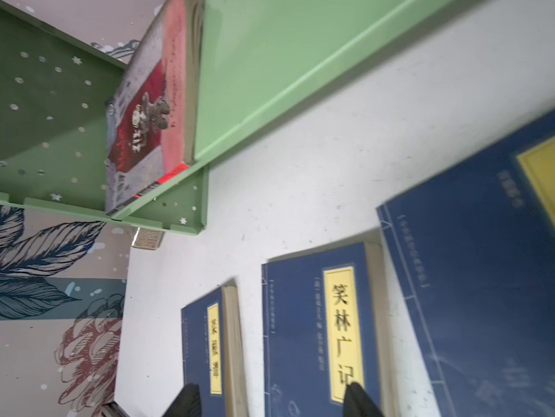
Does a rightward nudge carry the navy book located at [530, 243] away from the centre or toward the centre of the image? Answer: away from the centre
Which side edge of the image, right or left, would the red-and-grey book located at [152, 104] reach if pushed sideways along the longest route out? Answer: right
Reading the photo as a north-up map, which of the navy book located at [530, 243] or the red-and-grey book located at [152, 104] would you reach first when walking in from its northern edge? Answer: the red-and-grey book
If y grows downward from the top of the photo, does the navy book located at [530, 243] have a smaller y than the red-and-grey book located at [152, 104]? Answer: no
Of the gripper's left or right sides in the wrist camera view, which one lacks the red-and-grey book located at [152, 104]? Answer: right
